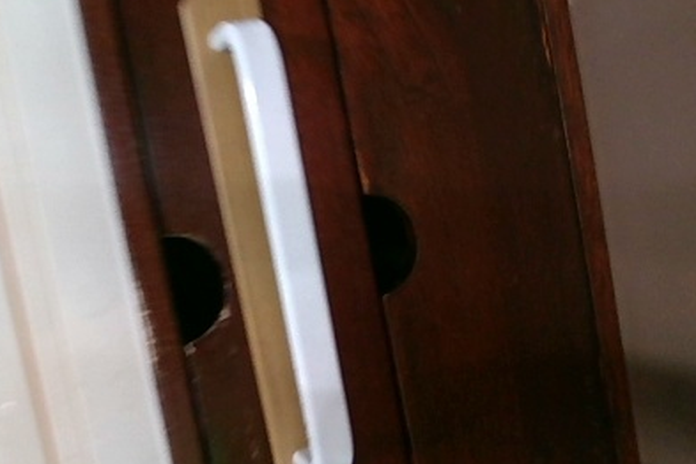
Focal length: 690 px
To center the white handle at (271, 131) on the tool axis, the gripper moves 2.1 centimeters right and 7.5 centimeters up.
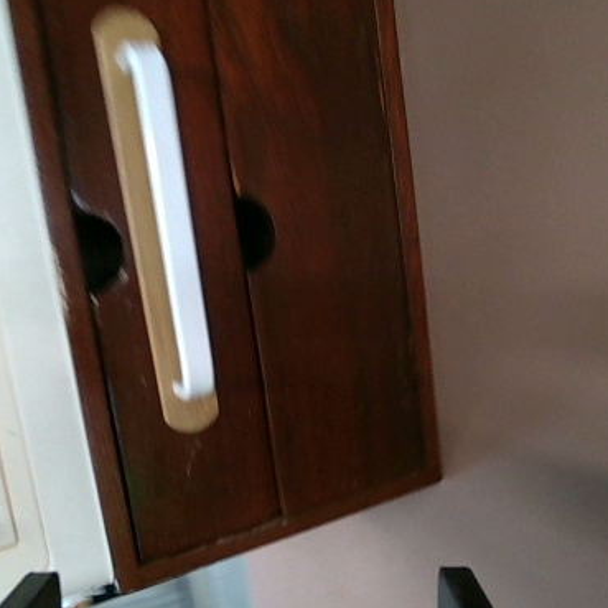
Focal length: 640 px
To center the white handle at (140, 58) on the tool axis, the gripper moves 5.4 centimeters left and 15.6 centimeters up.
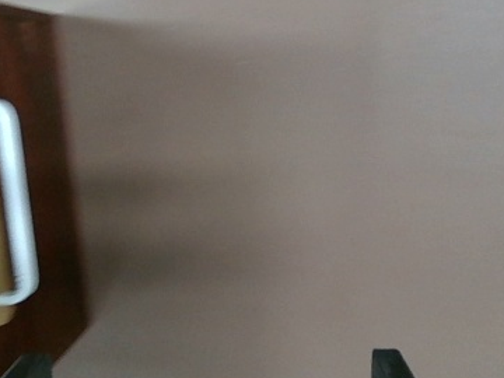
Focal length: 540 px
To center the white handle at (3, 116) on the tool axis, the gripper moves 17.9 centimeters left and 4.2 centimeters up.
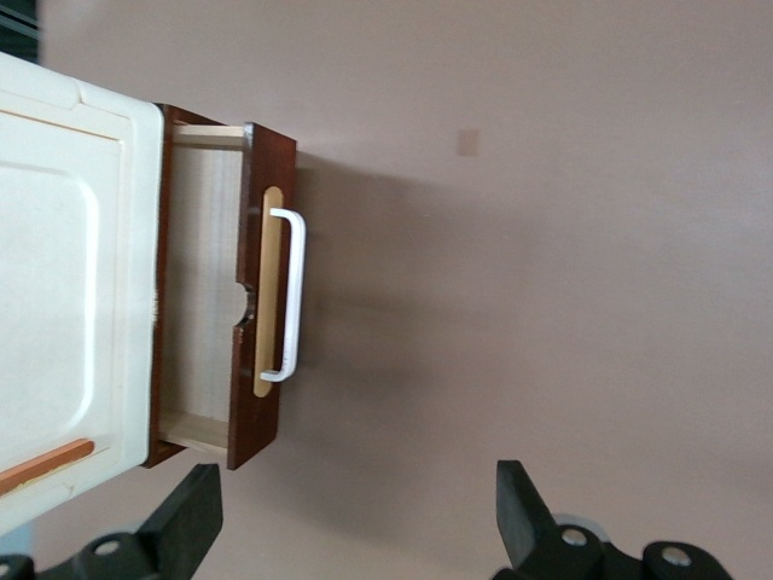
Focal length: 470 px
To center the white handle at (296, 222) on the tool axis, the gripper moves 7.8 centimeters left and 7.4 centimeters up.
